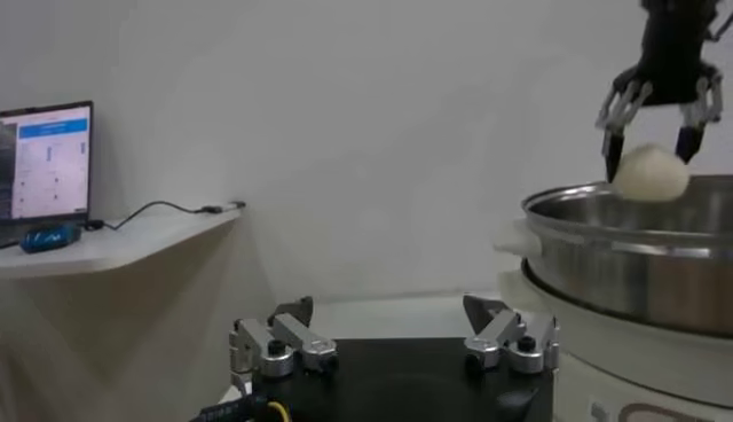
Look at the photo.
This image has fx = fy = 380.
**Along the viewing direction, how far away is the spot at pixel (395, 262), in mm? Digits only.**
744

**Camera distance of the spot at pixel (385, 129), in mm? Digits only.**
699

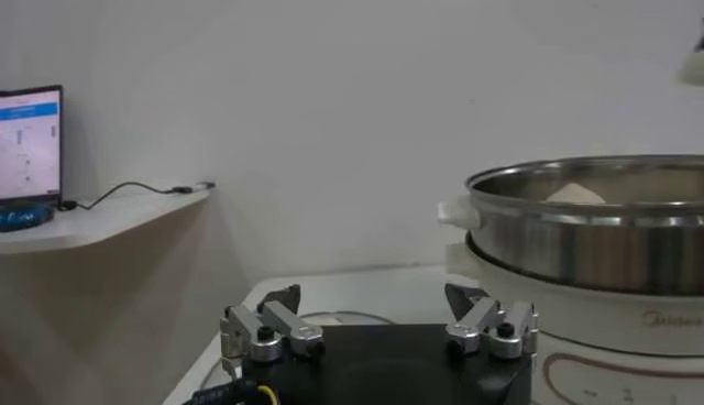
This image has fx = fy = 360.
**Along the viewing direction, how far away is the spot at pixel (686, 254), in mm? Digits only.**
258

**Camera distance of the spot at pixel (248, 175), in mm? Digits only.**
755

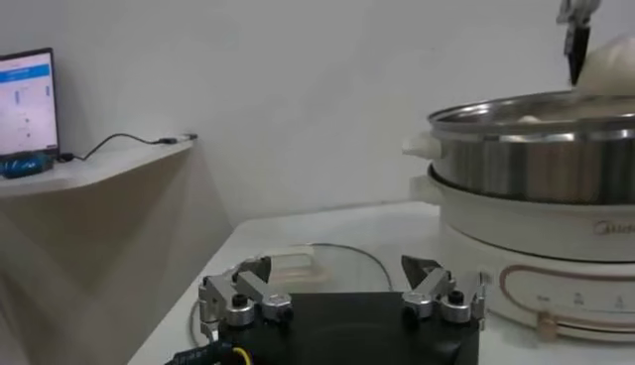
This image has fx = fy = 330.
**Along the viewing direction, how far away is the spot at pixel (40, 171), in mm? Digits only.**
533

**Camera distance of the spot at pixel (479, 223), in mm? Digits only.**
341

